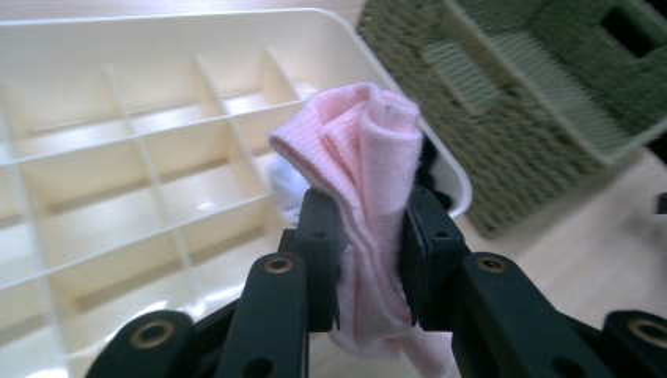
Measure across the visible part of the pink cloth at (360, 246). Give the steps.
True span ≈ 7.7 cm
Edges: (339, 88), (376, 356)
Span in pixels = sqrt((376 - 339)^2 + (356 - 88)^2) = 271 px
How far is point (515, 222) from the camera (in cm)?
27.8
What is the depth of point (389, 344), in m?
0.10
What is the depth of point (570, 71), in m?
0.53
